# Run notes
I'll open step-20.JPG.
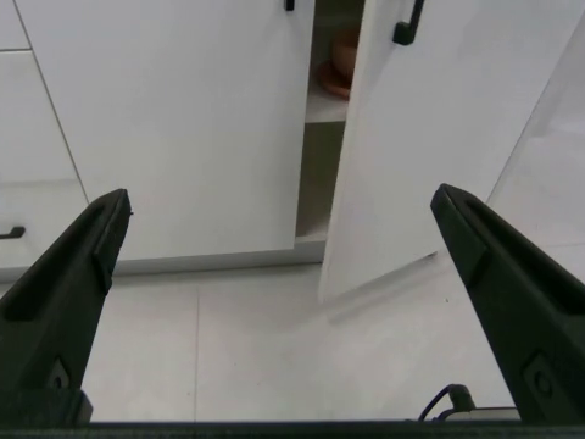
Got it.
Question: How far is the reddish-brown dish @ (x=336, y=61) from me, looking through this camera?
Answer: ~28.5 inches

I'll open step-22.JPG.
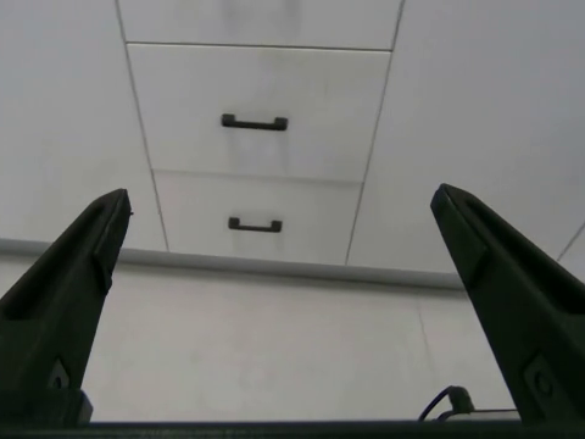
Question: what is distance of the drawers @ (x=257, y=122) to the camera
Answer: ~23.3 inches

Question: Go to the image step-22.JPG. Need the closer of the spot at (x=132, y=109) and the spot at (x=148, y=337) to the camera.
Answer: The spot at (x=132, y=109)

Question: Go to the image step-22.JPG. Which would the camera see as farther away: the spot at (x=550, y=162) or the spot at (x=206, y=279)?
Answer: The spot at (x=206, y=279)

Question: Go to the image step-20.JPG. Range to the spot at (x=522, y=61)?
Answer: ~25.0 inches

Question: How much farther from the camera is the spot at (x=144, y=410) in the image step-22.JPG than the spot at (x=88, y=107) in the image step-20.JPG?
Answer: 4.0 inches

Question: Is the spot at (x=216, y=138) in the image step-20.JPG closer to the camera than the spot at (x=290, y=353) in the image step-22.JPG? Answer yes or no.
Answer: Yes

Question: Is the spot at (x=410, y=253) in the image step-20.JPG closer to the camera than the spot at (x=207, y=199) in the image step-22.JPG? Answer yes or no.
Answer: No

